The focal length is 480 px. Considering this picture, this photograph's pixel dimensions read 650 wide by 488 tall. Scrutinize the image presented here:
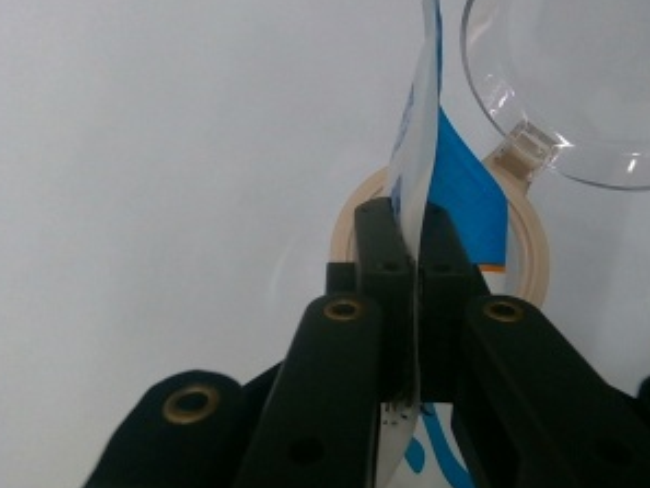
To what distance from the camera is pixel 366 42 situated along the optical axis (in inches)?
11.33

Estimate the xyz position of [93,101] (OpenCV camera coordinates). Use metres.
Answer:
(-0.138, -0.085, 0.297)

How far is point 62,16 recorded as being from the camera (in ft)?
1.014

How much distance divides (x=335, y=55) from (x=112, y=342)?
209 millimetres

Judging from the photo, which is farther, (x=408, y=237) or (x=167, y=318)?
(x=167, y=318)

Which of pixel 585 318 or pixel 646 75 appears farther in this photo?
pixel 646 75

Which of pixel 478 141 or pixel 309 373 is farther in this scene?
pixel 478 141

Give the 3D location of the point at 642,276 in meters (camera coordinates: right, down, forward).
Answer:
(0.177, 0.018, 0.249)

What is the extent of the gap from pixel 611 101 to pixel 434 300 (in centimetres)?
25.5

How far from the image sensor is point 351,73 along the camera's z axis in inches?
11.23

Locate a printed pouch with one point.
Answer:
[416, 173]

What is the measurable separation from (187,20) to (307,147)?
11.2 centimetres

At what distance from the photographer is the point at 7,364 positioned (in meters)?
0.273

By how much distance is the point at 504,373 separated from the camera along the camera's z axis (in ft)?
0.206

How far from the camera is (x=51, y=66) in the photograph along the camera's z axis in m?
0.303

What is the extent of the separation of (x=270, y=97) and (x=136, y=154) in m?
0.085

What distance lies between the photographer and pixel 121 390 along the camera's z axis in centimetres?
26.5

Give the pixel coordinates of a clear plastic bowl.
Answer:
[624, 79]

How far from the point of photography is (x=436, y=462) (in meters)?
0.242

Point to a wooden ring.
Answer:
[530, 244]
